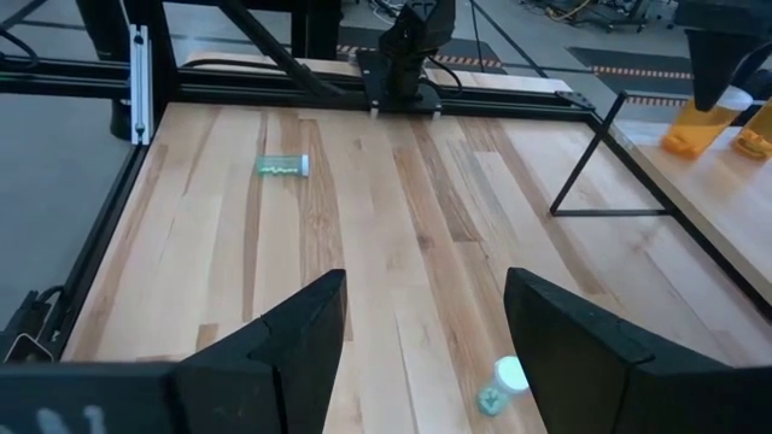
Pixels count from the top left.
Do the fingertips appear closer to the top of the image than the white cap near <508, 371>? Yes.
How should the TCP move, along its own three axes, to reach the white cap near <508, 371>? Right 7.7cm / down 15.5cm / forward 13.7cm.
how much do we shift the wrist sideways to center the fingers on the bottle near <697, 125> Right 28.9cm.
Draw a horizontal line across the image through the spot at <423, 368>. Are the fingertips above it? Yes.
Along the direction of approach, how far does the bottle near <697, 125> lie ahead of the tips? Roughly 29.2cm.
